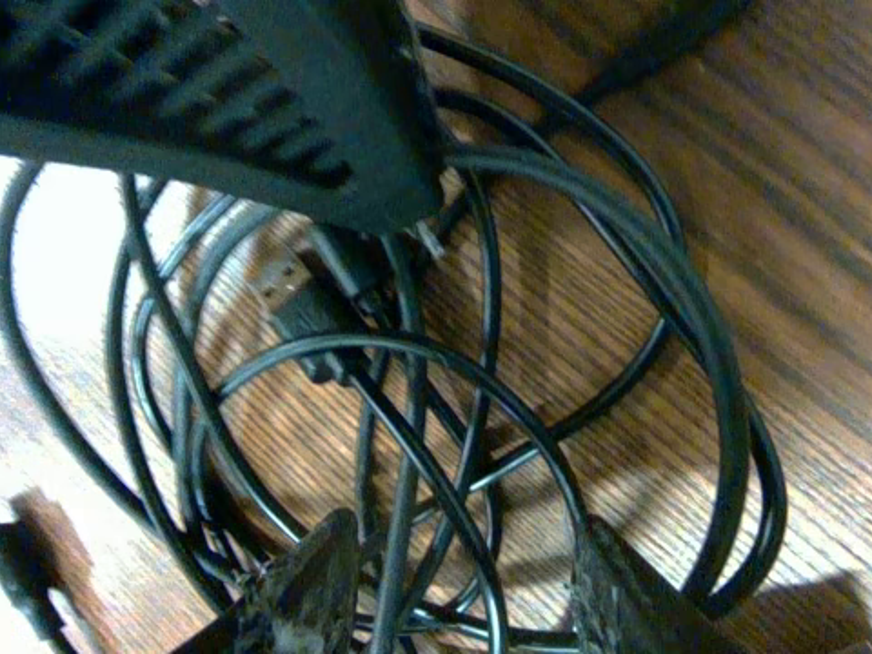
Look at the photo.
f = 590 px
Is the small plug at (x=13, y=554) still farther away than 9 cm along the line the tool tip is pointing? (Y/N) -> N
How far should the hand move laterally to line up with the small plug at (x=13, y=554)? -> Maybe 129 mm to the left.
